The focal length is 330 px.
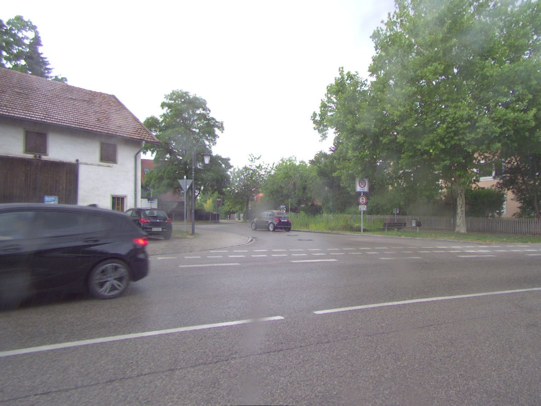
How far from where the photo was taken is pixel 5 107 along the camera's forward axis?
1422 cm

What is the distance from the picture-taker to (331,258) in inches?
365

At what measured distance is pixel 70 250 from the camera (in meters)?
4.82

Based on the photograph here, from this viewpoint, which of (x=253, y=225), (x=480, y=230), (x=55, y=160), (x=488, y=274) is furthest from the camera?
(x=253, y=225)

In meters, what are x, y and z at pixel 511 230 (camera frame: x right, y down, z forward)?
(15.22, 1.68, 21.58)

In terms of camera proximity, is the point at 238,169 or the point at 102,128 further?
the point at 238,169

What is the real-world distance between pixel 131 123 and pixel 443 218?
75.2ft

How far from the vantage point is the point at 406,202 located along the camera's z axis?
28893 mm

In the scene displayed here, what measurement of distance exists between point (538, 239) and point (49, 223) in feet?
65.0

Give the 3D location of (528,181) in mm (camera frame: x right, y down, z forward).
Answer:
(16796, -1317, 22245)

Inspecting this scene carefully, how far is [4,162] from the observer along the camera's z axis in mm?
14480

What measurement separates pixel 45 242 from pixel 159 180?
1360 inches

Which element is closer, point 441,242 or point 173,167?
point 441,242

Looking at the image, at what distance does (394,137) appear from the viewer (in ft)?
52.7

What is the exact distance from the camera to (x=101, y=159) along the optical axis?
17.7m

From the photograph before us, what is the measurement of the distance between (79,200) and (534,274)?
18.4 metres

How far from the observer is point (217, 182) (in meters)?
38.6

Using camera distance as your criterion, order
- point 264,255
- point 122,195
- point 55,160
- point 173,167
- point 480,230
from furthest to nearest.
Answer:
point 173,167, point 480,230, point 122,195, point 55,160, point 264,255

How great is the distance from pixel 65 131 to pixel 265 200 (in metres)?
39.2

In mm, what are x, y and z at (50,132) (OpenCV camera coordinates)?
(-10738, -3301, 15936)

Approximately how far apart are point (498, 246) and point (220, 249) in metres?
10.9

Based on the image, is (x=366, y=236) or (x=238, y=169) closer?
(x=366, y=236)

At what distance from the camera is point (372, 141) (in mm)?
20044
